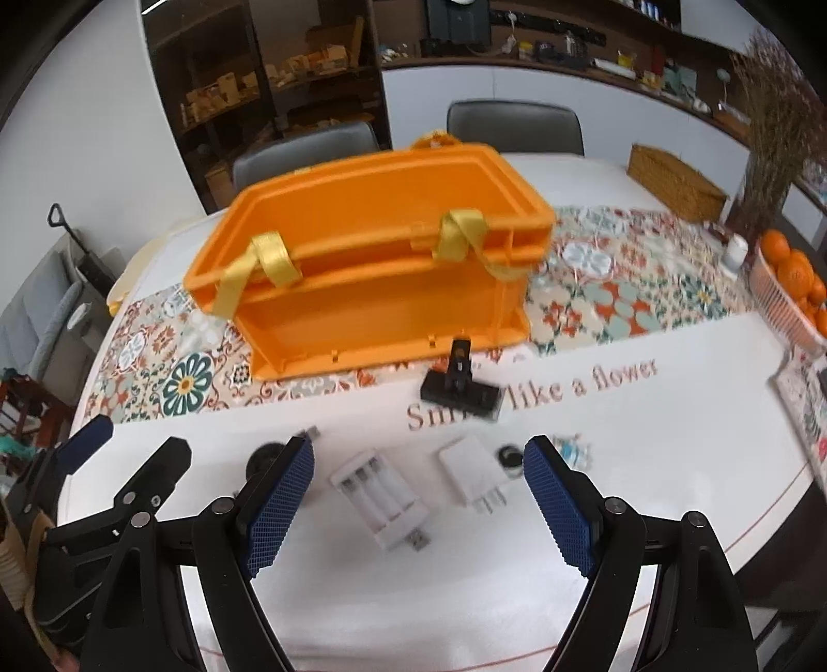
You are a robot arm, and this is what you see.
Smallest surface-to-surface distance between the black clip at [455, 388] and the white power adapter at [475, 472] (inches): 1.0 in
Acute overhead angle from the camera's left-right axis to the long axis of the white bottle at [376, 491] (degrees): 52°
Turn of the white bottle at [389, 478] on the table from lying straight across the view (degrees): 53°
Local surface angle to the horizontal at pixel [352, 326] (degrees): 89°
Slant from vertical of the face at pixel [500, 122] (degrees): 22°
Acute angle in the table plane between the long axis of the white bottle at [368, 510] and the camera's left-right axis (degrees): 51°
